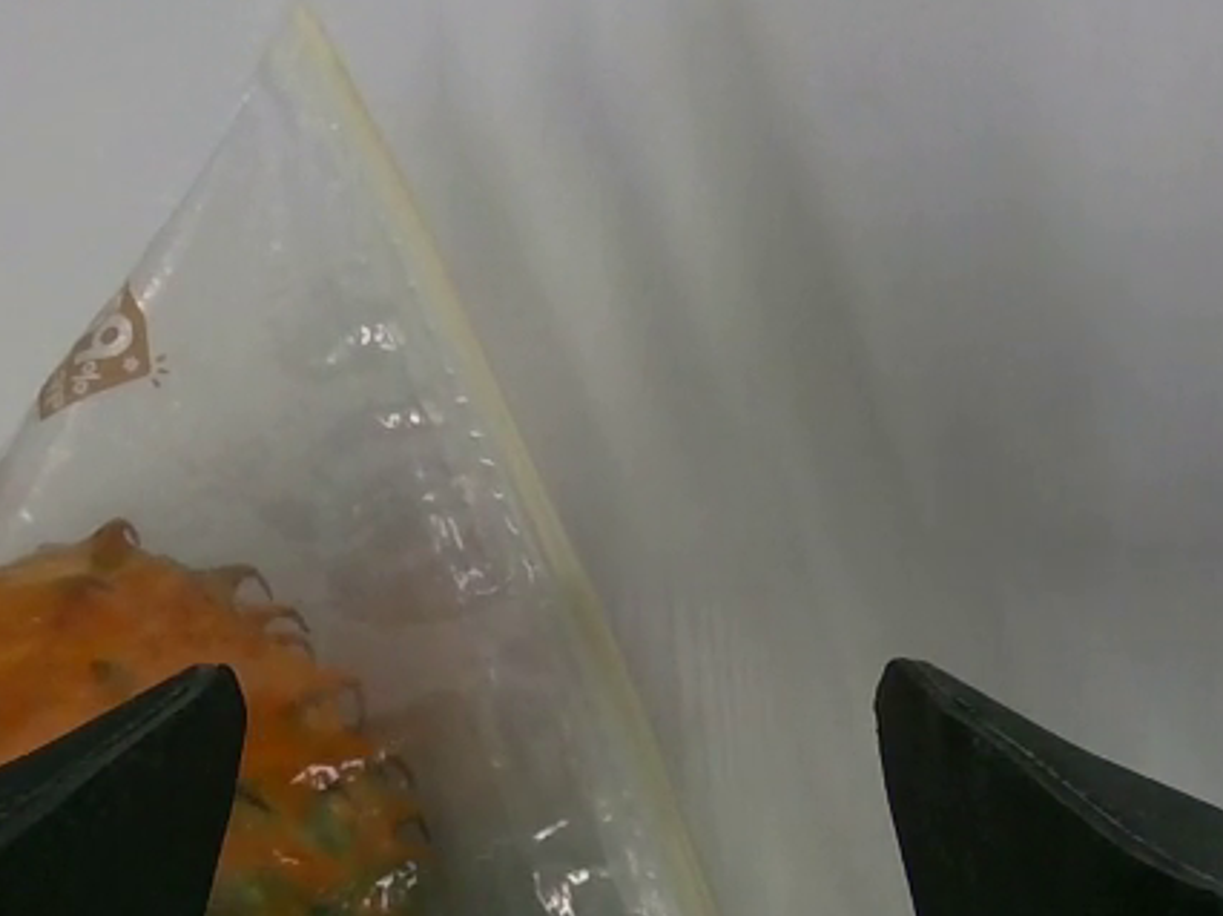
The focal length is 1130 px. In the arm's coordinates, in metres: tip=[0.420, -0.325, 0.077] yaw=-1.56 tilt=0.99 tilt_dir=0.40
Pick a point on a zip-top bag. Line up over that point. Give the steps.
Zip-top bag: at (368, 478)
Spot straight below the gripper: (708, 664)
Offset right in the picture: about -0.075 m
Offset up in the picture: about 0.036 m
Picture right, in the arm's axes = (cos(yaw), sin(yaw)) = (cos(-1.56), sin(-1.56)) = (0.011, -1.000)
Picture up, in the arm's axes = (-sin(yaw), cos(yaw)) = (1.000, 0.011)
Move = offset right * picture right + offset up * picture up = -0.075 * (0.011, -1.000) + 0.036 * (1.000, 0.011) = (0.035, 0.075) m
Goal = tip + move = (0.420, -0.325) + (0.035, 0.075) = (0.455, -0.250) m
Length of the move = sqrt(0.035^2 + 0.075^2) = 0.083 m
Lined up to begin with (within 0.02 m)? 0.083 >= 0.02, so no
